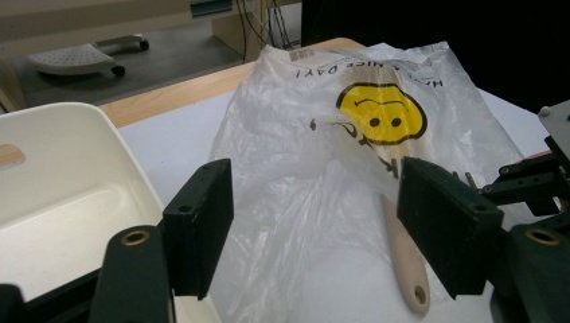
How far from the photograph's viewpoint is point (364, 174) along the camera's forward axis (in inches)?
12.35

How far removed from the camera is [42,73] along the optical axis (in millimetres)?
1574

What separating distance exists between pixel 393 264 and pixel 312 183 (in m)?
0.107

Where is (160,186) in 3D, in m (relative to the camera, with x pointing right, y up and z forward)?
(-0.125, -0.025, 0.292)

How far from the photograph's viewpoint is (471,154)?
349mm

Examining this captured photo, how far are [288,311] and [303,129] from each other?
209 mm

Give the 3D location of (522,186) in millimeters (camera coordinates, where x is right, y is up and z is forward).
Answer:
(184, -19, 225)

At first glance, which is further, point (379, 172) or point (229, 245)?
point (379, 172)

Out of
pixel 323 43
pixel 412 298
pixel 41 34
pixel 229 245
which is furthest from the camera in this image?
pixel 41 34

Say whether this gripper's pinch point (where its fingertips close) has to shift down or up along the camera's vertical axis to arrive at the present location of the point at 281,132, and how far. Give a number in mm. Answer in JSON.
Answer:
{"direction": "up", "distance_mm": 43}

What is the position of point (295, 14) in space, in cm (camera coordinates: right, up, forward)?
(5.9, 90.3, 178.0)

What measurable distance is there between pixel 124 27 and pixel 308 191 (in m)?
1.317

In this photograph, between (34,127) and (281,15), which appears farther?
(281,15)

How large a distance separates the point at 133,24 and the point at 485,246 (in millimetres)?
1498

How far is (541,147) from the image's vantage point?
1.217ft

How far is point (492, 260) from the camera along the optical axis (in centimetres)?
6.9

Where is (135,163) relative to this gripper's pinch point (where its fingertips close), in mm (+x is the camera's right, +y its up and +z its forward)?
(-105, 6, 72)

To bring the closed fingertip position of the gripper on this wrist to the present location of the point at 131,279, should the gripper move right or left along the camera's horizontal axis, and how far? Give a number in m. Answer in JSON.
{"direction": "left", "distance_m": 0.038}

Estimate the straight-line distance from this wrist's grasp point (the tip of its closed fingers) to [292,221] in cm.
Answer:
16.5

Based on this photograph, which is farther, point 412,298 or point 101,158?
point 101,158

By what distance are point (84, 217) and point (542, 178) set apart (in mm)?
377

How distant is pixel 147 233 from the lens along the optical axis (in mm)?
67

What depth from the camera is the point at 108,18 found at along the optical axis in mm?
1180

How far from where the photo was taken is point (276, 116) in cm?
37.6

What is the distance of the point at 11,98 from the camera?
1.164 m

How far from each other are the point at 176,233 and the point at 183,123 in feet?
1.044

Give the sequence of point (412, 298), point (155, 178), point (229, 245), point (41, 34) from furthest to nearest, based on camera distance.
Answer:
1. point (41, 34)
2. point (155, 178)
3. point (229, 245)
4. point (412, 298)
